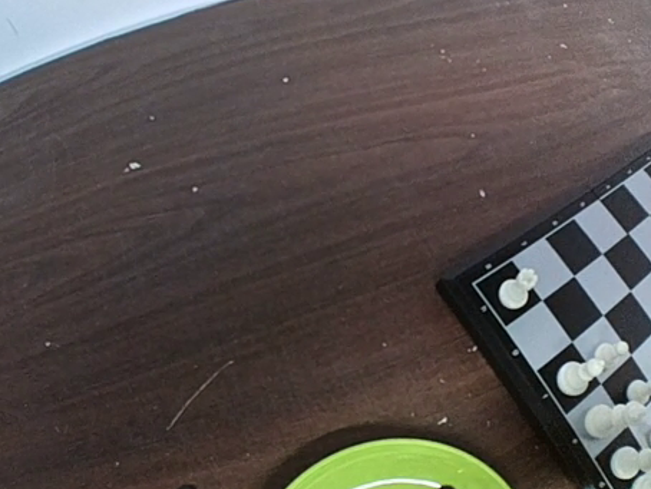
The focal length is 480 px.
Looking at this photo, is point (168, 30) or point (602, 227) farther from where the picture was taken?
point (168, 30)
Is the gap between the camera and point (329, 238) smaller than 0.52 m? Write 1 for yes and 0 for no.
1
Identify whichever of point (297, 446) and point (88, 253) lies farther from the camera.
point (88, 253)
